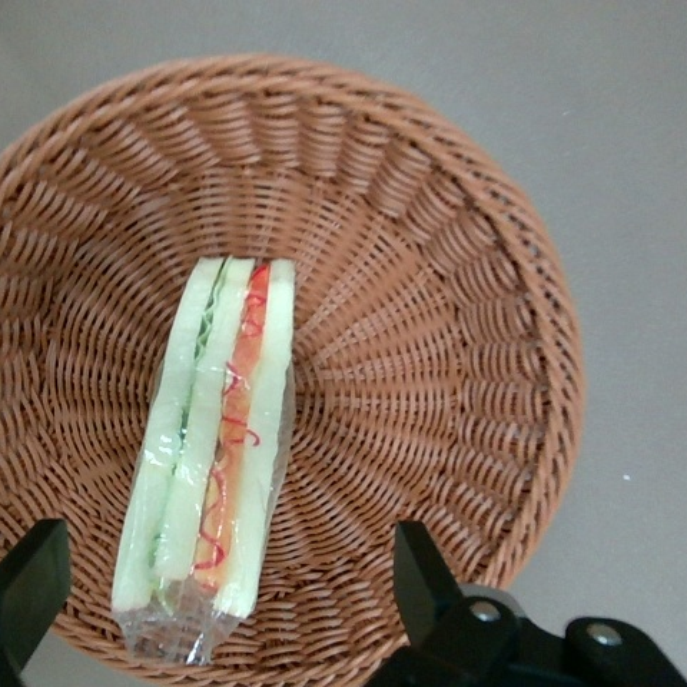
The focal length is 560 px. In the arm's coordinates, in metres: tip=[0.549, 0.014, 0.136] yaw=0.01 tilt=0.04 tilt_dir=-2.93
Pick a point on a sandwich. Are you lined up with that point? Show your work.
Sandwich: pixel (216, 444)
Spot straight below the gripper: (246, 482)
Gap right in the picture ~ -0.011 m
Gap up in the picture ~ 0.011 m
Picture right, in the arm's axes = (cos(yaw), sin(yaw)) = (cos(0.01), sin(0.01)) = (1.000, 0.010)
Picture up, in the arm's axes = (-sin(yaw), cos(yaw)) = (-0.010, 1.000)
Move = gap right * picture right + gap up * picture up = -0.011 * (1.000, 0.010) + 0.011 * (-0.010, 1.000) = (-0.011, 0.011) m
Goal = tip + move = (0.549, 0.014) + (-0.011, 0.011) = (0.538, 0.025) m
Length of the move = sqrt((-0.011)**2 + 0.011**2) = 0.016 m
Lined up (within 0.02 m)? 0.016 < 0.02, so yes
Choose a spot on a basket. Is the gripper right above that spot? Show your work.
Basket: pixel (431, 286)
Spot straight below the gripper: (246, 482)
Gap right in the picture ~ 0.085 m
Gap up in the picture ~ 0.063 m
Picture right, in the arm's axes = (cos(yaw), sin(yaw)) = (cos(0.01), sin(0.01)) = (1.000, 0.010)
Picture up, in the arm's axes = (-sin(yaw), cos(yaw)) = (-0.010, 1.000)
Move = gap right * picture right + gap up * picture up = 0.085 * (1.000, 0.010) + 0.063 * (-0.010, 1.000) = (0.084, 0.064) m
Goal = tip + move = (0.549, 0.014) + (0.084, 0.064) = (0.633, 0.078) m
Length of the move = sqrt(0.084**2 + 0.064**2) = 0.106 m
Lined up (within 0.02 m)? 0.106 >= 0.02, so no
